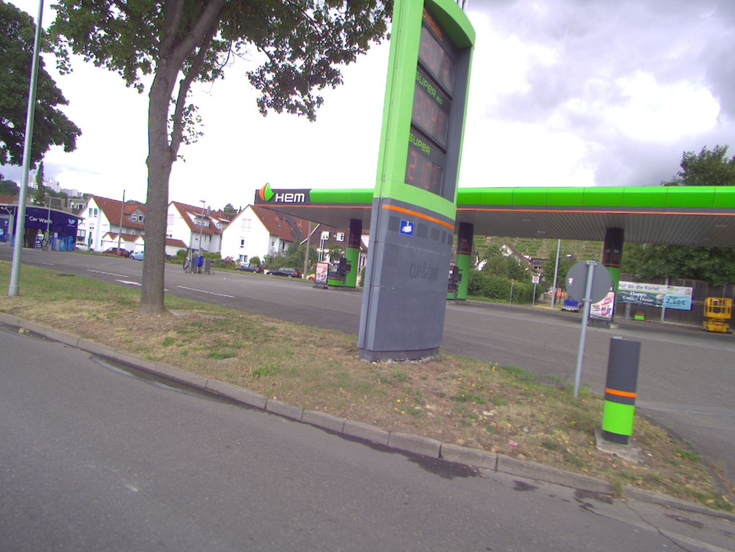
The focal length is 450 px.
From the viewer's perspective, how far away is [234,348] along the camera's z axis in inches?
269

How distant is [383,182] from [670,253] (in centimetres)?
3642

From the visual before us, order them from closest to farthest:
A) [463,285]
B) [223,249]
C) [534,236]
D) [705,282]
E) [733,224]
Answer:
[733,224] → [463,285] → [534,236] → [705,282] → [223,249]

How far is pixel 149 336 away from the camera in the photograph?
24.0 ft

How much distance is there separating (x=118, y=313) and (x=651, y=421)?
913cm

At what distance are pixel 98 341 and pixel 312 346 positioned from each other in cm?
344

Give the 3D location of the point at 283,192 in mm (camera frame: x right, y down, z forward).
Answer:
(-5062, -4801, 27274)

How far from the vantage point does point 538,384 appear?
22.4 ft

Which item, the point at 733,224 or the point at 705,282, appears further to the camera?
the point at 705,282

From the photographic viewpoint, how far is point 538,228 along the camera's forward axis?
2497 cm

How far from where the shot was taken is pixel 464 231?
25.8m

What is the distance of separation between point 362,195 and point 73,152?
13696 mm

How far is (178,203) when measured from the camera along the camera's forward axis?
78541mm

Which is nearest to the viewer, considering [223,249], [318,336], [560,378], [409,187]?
[409,187]

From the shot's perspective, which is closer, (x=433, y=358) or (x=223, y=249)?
(x=433, y=358)

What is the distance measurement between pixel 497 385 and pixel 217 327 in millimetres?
4913

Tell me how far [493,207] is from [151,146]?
1586cm

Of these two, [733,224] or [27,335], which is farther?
[733,224]

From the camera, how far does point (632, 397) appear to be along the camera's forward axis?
4.56m

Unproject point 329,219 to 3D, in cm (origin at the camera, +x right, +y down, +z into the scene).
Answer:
(-264, -371, 3116)

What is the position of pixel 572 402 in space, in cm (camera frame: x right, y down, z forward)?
(269, 160, 601)

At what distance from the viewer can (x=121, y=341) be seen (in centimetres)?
700

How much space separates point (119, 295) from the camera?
1159 cm
